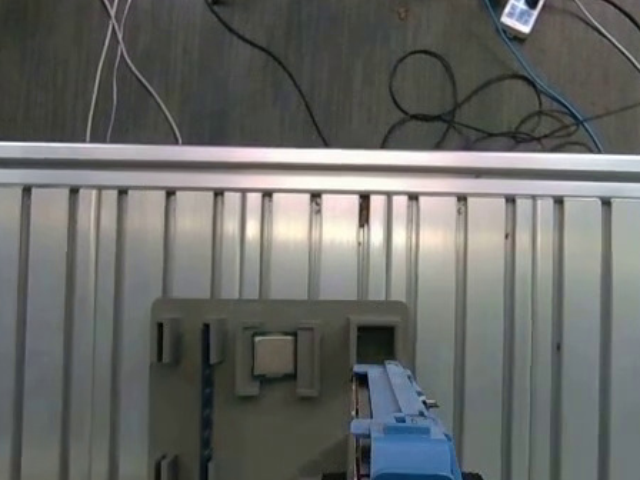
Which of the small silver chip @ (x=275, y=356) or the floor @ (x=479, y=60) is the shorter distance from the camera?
the small silver chip

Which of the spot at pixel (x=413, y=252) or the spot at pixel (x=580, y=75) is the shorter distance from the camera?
the spot at pixel (x=413, y=252)

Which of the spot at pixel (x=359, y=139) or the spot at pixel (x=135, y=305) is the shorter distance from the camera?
the spot at pixel (x=135, y=305)

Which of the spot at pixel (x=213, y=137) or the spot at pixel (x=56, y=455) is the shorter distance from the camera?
the spot at pixel (x=56, y=455)

